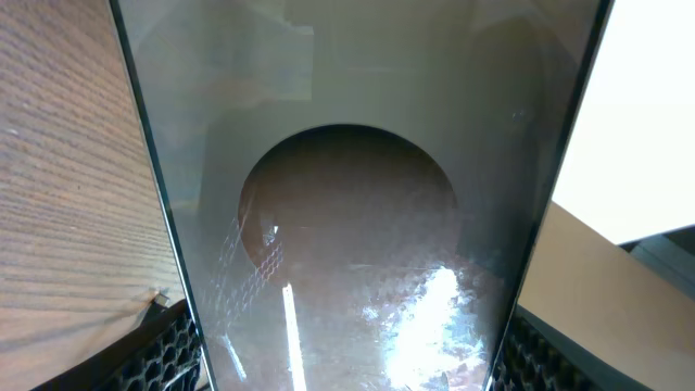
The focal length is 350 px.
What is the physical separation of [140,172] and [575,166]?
812mm

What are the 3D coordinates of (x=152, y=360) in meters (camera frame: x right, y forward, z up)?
(-0.043, 0.075, -0.035)

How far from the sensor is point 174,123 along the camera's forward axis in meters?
0.067

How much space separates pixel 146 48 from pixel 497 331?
96 millimetres

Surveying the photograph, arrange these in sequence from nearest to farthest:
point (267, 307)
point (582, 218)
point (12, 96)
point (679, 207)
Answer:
point (267, 307), point (12, 96), point (679, 207), point (582, 218)

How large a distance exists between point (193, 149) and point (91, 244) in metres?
0.152

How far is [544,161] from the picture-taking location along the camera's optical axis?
0.068 m

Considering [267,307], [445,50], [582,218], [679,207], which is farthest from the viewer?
[582,218]

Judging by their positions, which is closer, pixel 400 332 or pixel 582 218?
pixel 400 332

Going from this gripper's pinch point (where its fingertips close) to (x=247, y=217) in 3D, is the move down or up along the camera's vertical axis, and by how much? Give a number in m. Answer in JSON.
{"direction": "up", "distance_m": 0.029}

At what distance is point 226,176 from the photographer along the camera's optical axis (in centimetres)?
7.1

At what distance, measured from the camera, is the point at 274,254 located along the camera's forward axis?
0.078m

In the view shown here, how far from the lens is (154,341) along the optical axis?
7.6cm

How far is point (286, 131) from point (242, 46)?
17 millimetres

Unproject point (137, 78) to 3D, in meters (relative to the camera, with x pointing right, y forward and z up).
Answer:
(-0.039, 0.064, 0.022)

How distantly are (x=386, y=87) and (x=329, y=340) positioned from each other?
6.2cm

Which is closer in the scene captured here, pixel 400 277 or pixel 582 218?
pixel 400 277

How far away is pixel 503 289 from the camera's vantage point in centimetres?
8.1

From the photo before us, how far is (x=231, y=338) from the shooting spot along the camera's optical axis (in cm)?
8.8

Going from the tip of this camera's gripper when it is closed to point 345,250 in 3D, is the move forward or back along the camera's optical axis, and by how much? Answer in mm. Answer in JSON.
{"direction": "back", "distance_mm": 18}

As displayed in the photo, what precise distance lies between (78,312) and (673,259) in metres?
1.041

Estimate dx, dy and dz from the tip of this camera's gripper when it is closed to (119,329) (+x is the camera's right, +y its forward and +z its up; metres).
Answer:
(-0.161, 0.150, -0.060)

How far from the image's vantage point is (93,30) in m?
0.117

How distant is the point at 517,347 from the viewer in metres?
0.084

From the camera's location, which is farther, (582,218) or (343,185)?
(582,218)

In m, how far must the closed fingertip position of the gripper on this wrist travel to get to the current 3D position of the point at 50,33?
0.127

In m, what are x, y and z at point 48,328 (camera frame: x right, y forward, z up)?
(-0.169, 0.195, -0.074)
